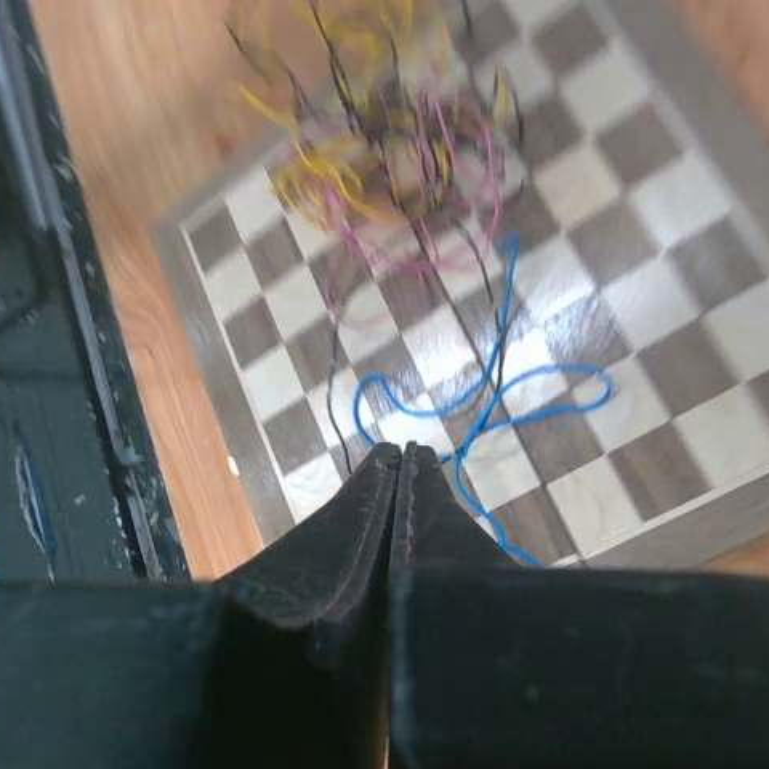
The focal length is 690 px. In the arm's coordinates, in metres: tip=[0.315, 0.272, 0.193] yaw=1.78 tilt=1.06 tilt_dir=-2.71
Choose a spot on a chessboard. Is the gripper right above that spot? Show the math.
Chessboard: at (691, 284)
Going straight down, the gripper lands at: (546, 469)
Error right in the image ≈ 0.062 m
Error up in the image ≈ 0.073 m
Image right, in the arm's axes = (cos(yaw), sin(yaw)) = (cos(1.78), sin(1.78)) = (-0.208, 0.978)
Image up, in the arm's axes = (-sin(yaw), cos(yaw)) = (-0.978, -0.208)
Move = error right · image right + error up · image up = 0.062 · (-0.208, 0.978) + 0.073 · (-0.978, -0.208) = (-0.084, 0.045) m
Target = tip + move = (0.315, 0.272) + (-0.084, 0.045) = (0.231, 0.317) m
Distance to move = √((-0.084)² + 0.045²) = 0.095 m
Lined up (within 0.02 m)? 0.095 ≥ 0.02, so no
